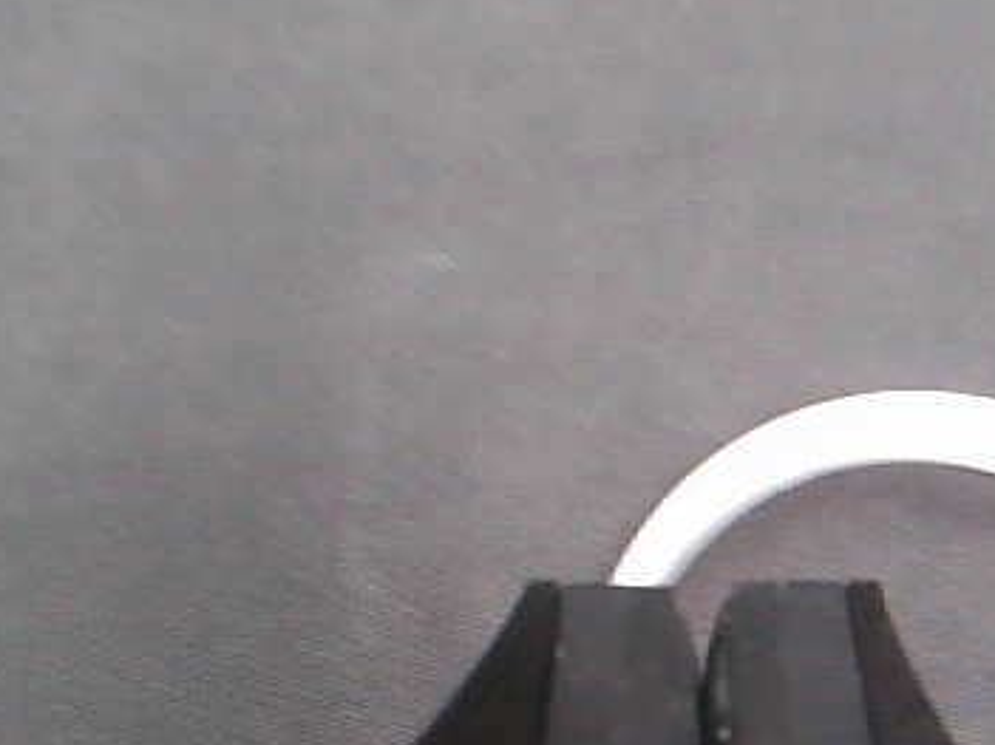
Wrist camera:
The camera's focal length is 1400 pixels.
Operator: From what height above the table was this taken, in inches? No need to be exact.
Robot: 13 in
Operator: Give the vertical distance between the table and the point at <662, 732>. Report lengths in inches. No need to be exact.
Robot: 10 in
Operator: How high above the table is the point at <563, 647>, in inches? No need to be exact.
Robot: 10 in
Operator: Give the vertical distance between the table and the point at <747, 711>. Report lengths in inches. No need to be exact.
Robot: 10 in
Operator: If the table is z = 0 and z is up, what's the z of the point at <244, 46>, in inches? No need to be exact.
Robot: 0 in
